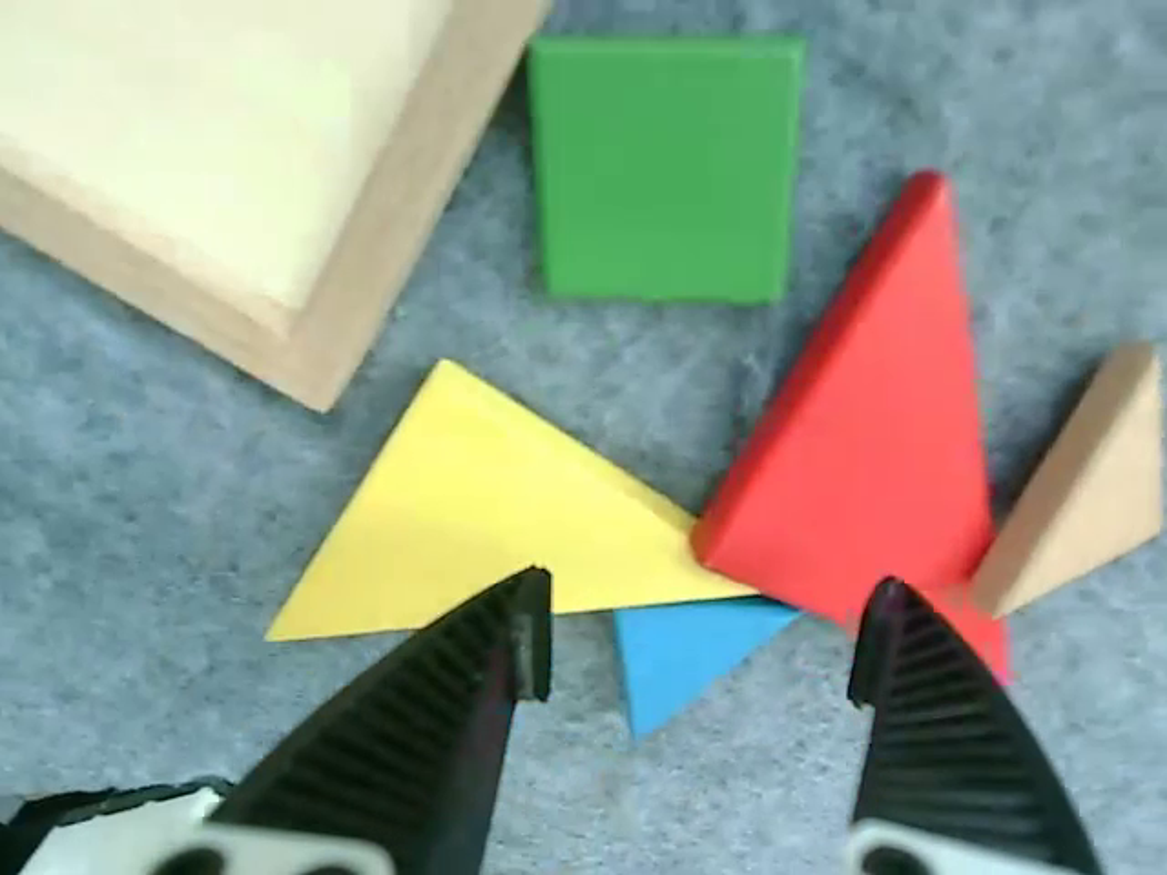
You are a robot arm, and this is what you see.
Is the green square thinner than 2 cm in width?
=> no
Going by the image alone, is the yellow triangle at (476, 493) on the right or the left of the small blue triangle at (679, 648)?
=> left
Given that the red triangle at (857, 483) won't move, must the green square go left or right to reach it?
=> right
To land on the green square, should the small blue triangle at (679, 648) move up or down on screen?
=> up
